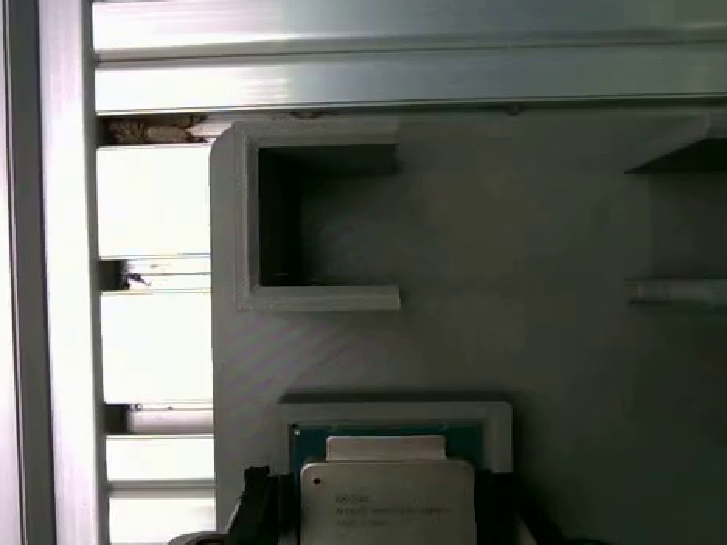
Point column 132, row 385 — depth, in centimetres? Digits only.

16.8

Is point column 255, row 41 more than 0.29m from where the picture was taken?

nope

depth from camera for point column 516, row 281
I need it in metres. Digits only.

0.160

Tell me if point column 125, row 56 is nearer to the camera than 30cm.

yep

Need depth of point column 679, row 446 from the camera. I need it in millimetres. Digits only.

160

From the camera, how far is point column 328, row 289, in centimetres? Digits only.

12.4

